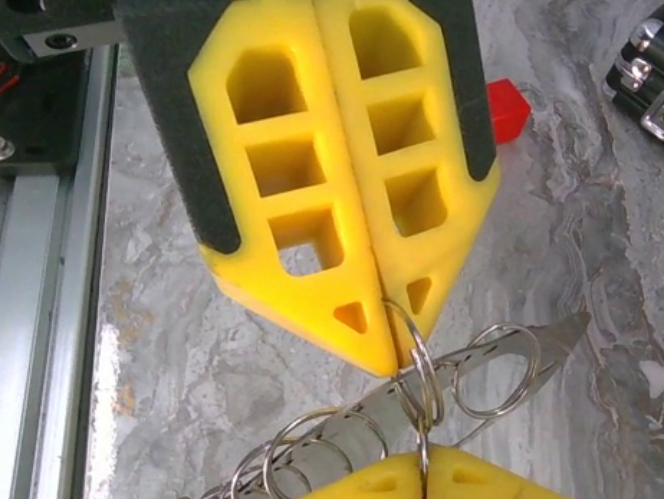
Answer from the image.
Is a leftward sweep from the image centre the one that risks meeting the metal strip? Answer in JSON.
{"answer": "no"}
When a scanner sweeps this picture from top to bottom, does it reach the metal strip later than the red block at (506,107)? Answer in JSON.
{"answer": "yes"}
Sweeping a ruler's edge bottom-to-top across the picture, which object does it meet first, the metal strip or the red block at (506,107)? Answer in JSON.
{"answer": "the metal strip"}
